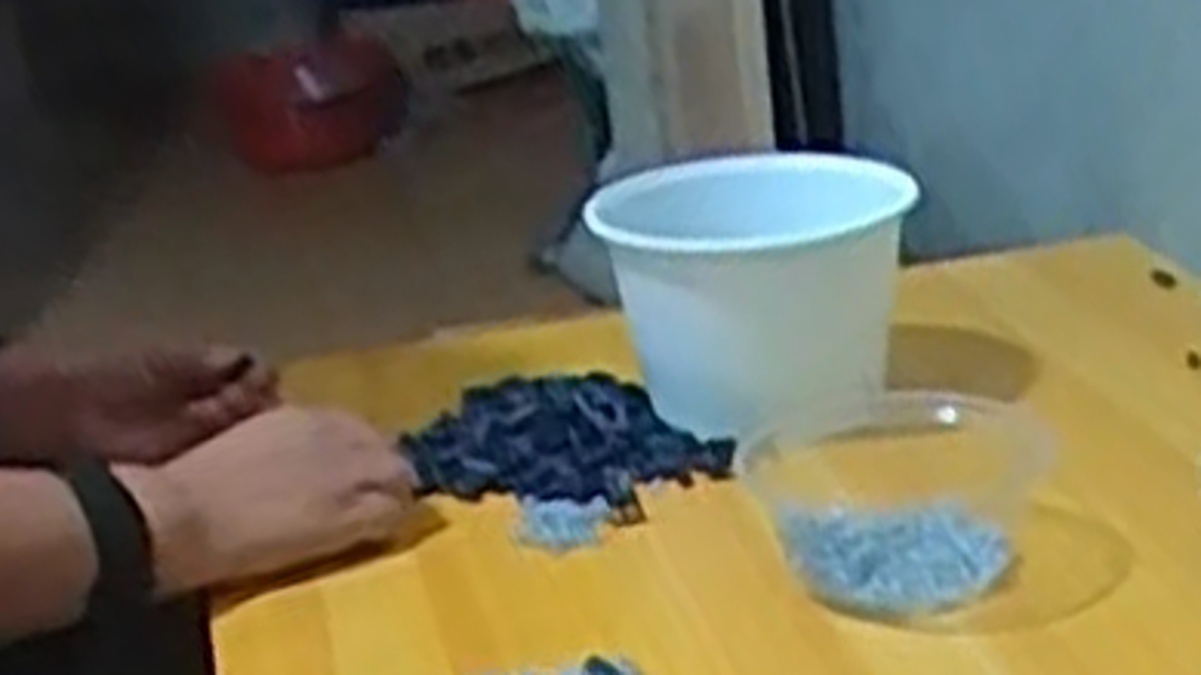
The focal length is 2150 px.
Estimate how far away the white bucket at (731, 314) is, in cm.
112.0
